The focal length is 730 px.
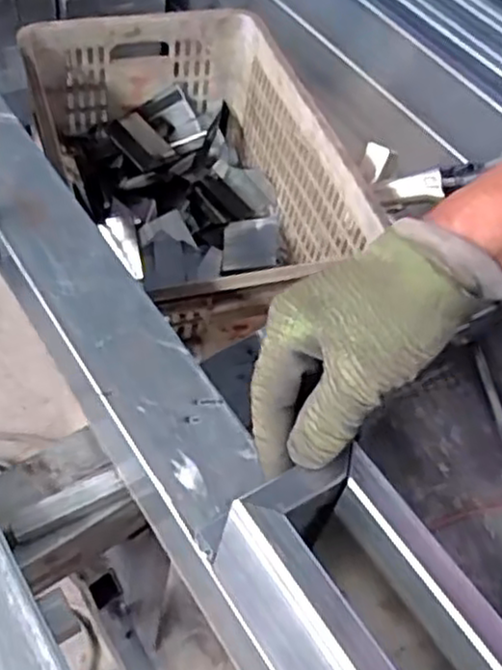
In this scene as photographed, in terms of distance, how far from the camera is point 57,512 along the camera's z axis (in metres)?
0.547

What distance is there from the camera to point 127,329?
1.844 feet

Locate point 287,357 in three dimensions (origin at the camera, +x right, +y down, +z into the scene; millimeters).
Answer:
(19, 12, 387)

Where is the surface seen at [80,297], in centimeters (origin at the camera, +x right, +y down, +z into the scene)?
(-13.7, -3.0, 57.8)

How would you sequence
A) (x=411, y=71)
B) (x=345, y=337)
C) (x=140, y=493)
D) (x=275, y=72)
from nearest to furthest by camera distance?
1. (x=345, y=337)
2. (x=140, y=493)
3. (x=275, y=72)
4. (x=411, y=71)

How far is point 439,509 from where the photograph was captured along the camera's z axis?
1.331m

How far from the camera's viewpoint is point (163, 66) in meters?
1.095

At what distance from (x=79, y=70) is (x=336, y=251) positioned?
18.59 inches

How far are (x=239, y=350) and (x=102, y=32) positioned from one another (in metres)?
0.594

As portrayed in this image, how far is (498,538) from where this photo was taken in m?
1.321

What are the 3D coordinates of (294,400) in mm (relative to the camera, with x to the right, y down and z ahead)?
(24, 36, 399)

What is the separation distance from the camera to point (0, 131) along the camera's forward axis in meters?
0.689

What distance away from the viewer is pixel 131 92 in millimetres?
1099

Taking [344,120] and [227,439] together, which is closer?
[227,439]

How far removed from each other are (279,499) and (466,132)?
4.398ft

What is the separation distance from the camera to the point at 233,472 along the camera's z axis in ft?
1.643

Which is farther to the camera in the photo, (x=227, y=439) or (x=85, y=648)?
(x=85, y=648)

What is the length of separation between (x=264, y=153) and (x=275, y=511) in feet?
2.670

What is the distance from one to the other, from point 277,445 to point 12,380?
1052 mm

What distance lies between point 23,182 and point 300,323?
0.370 m

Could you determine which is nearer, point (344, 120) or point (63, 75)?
point (63, 75)

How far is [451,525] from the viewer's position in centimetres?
131.8

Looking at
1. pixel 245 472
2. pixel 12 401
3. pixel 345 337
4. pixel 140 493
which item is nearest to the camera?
pixel 345 337
